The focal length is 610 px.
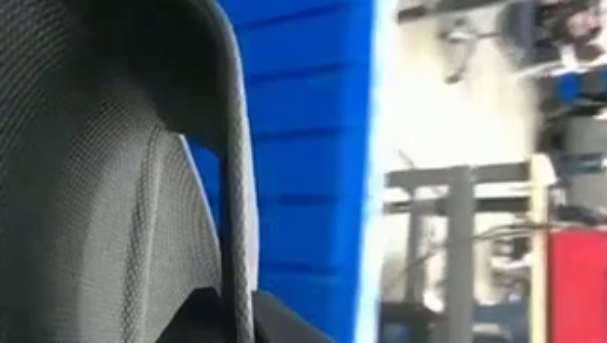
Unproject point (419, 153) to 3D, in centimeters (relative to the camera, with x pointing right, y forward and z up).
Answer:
(67.4, 386.4, 9.9)

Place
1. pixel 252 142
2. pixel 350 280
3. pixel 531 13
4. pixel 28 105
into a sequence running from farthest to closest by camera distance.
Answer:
1. pixel 531 13
2. pixel 252 142
3. pixel 350 280
4. pixel 28 105

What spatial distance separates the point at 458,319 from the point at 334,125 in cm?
250.9

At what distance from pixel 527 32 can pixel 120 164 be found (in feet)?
15.819

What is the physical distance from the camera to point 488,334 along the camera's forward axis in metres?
2.743

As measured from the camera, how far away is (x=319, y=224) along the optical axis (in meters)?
0.269

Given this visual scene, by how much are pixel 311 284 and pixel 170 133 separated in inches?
5.26

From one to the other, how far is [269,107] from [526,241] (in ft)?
9.097

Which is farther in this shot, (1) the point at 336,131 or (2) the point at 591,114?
(2) the point at 591,114

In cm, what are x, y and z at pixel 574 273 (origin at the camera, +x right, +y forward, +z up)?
(100.7, 250.4, -39.2)

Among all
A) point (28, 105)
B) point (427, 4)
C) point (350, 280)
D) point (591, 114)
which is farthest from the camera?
point (591, 114)

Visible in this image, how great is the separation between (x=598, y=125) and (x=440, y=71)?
1.673m

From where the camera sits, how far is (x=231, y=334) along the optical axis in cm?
8.6

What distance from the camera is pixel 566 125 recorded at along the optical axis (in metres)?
5.366

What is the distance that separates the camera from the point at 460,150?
182.86 inches

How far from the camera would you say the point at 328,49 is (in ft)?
0.971

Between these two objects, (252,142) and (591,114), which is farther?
(591,114)

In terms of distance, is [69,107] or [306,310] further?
[306,310]

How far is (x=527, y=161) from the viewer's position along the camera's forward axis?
2880 millimetres

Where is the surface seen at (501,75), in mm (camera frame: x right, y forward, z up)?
(1515, 5198, 741)

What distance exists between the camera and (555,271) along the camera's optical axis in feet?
8.281

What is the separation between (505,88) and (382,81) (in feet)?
17.280

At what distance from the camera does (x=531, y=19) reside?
4493 mm
